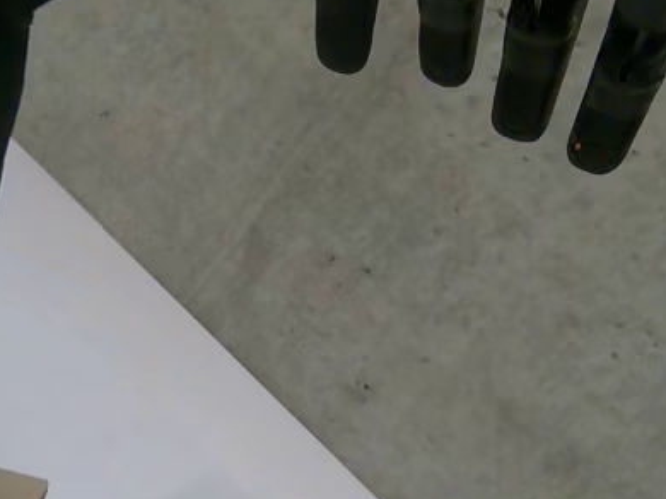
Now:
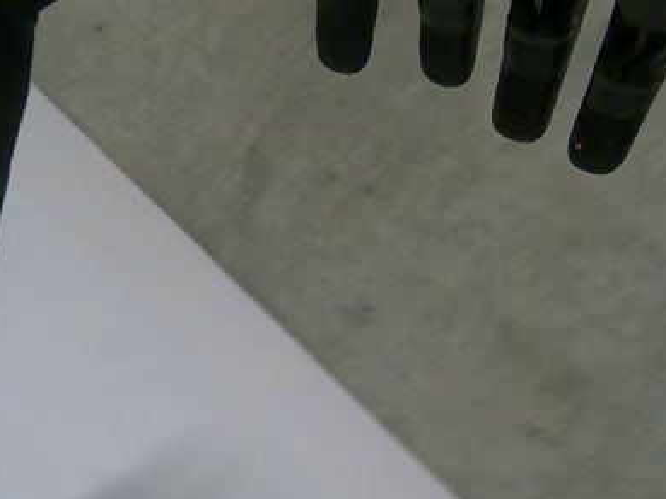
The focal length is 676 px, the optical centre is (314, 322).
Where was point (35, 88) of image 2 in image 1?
[41, 169]
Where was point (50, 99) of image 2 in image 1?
[54, 178]
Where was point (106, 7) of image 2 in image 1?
[112, 94]
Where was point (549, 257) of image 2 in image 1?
[546, 336]
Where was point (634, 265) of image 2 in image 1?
[631, 345]
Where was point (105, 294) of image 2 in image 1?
[105, 378]
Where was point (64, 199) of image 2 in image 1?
[67, 280]
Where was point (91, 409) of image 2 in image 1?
out of view
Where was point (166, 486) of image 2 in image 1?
out of view
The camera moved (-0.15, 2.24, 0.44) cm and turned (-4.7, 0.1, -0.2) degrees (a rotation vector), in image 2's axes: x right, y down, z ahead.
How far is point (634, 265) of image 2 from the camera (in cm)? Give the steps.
Match in image 1: (631, 345)
Lens distortion: small
With the camera's turn undone = (631, 345) rotated by (4.7, -0.1, 0.2) degrees = (630, 291)
Shift in y = 291 - 265 = 26 px
Pixels from centre = 291 - 322 = -31 px
Depth = (focal length * move down - pixels from centre * move ahead) / shift = (676 * 2.24 - (-31) * 0.44) / 26 = (1514.24 - (-13.64)) / 26 = 1527.88 / 26 = 58.8 cm
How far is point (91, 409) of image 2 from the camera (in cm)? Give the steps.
Match in image 1: out of view, so can't triangulate
Estimated depth ≈ 43.6 cm
